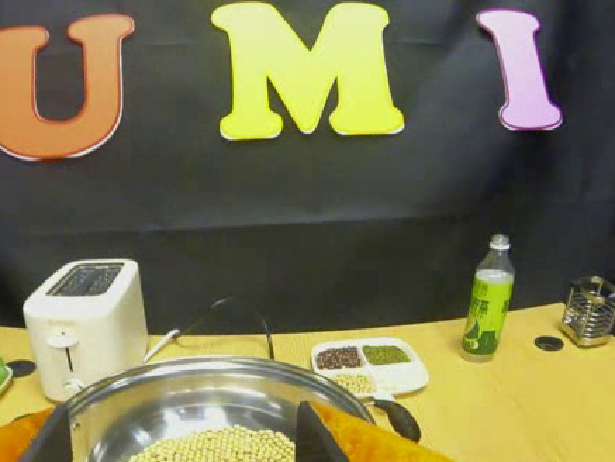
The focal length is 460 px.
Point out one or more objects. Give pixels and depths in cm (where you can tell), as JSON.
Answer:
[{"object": "black cord", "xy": [268, 333]}, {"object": "steel pot", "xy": [178, 411], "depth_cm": 37.8}]

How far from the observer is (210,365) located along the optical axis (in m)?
0.394

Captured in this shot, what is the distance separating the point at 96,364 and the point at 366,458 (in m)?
0.448

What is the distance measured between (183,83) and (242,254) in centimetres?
35.8

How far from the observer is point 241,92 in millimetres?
755

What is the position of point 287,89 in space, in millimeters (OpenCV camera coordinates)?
(-26, -286, 772)

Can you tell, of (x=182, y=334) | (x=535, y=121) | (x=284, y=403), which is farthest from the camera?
(x=535, y=121)

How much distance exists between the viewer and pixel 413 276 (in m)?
0.848

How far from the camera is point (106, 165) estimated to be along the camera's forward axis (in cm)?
71.6

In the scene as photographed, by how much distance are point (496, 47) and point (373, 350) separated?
0.691m

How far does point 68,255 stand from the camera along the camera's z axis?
0.718 meters

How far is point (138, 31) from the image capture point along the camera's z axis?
0.689m

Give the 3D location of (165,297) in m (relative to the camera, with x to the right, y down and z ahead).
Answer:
(-0.251, 0.139, 0.771)

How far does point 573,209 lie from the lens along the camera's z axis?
34.50 inches

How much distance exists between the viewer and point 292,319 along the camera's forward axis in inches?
32.47

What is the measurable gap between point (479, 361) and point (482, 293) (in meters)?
0.119

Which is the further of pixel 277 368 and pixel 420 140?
pixel 420 140

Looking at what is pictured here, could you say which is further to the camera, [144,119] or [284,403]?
[144,119]
